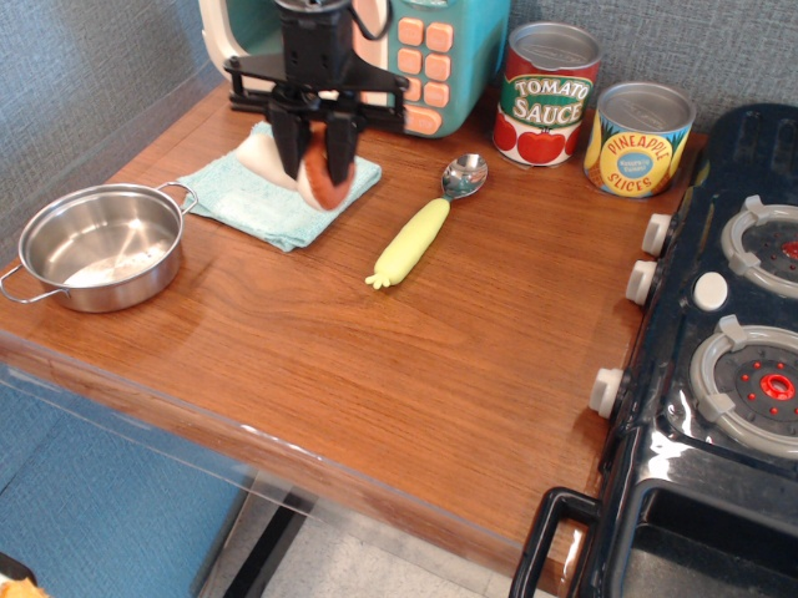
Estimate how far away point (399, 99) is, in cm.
41.3
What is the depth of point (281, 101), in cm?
41.8
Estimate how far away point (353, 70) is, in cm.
41.6
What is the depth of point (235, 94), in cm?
42.7
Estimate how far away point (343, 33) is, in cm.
39.9
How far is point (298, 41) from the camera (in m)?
0.388
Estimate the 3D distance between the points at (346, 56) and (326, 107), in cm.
3.0
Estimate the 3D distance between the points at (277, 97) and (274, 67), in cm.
1.6
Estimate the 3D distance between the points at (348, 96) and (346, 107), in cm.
0.7
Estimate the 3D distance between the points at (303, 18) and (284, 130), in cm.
7.3
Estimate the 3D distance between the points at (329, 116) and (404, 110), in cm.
4.2
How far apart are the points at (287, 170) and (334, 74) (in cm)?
7.2
